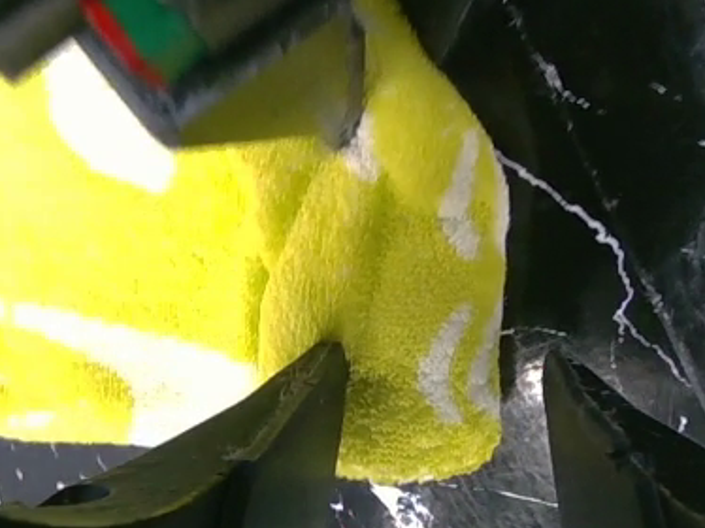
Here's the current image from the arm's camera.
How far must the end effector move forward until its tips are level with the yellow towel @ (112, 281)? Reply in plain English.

To be level with the yellow towel @ (112, 281), the gripper must still advance 0.021 m.

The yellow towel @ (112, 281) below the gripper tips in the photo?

No.

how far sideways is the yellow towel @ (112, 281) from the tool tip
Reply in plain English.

Taken left-right from the claw, the yellow towel @ (112, 281) is located 0.073 m to the left.

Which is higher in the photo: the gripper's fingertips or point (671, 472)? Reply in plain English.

In the photo, the gripper's fingertips appear higher than point (671, 472).

